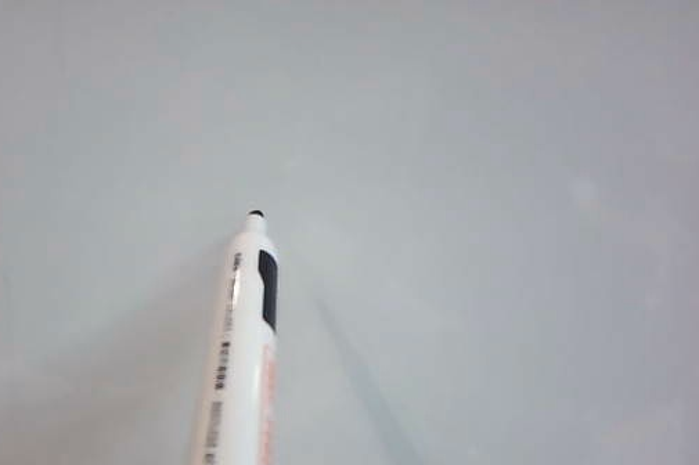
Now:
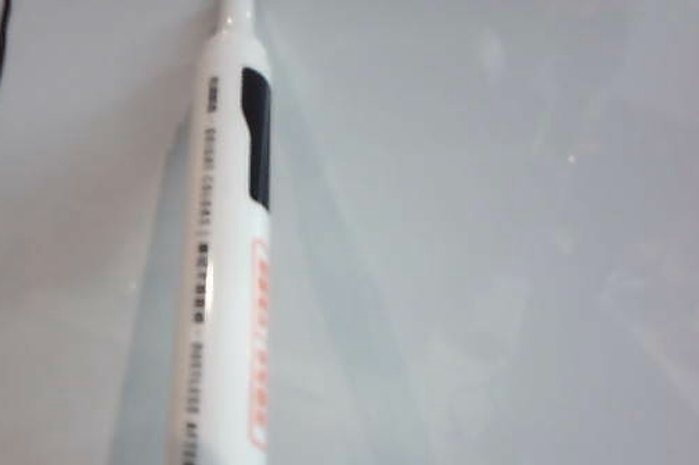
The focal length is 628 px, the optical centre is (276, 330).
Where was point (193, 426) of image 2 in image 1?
moved
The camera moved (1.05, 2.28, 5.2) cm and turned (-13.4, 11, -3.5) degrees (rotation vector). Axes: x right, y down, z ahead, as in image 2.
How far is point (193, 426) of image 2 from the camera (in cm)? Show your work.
Same point in image 1: it moved, so can't triangulate
Estimated depth ≈ 9.0 cm
